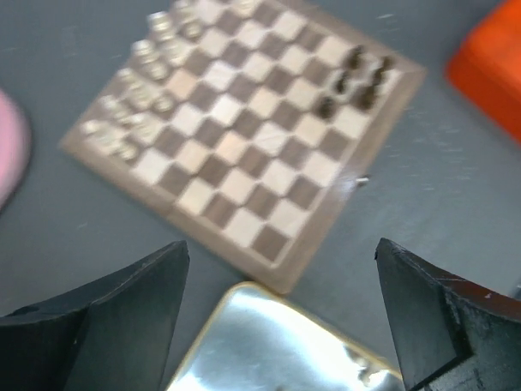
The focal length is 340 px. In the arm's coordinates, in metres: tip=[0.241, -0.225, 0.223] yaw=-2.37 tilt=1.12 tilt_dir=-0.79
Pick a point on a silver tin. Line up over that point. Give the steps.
Silver tin: pixel (257, 360)
Spot straight below the gripper: (285, 271)
Gap right in the image ≈ -0.029 m
Gap up in the image ≈ -0.085 m
Image right, in the arm's axes = (cos(yaw), sin(yaw)) = (cos(-2.37), sin(-2.37)) = (-0.717, -0.697)
Image up, in the arm's axes = (-sin(yaw), cos(yaw)) = (0.697, -0.717)
Move = gap right * image right + gap up * image up = -0.029 * (-0.717, -0.697) + (-0.085) * (0.697, -0.717) = (-0.038, 0.081) m
Target = tip + move = (0.241, -0.225) + (-0.038, 0.081) = (0.203, -0.144) m
Distance to move = sqrt((-0.038)^2 + 0.081^2) = 0.089 m
Lined up before the move (within 0.02 m)? 0.089 >= 0.02, so no
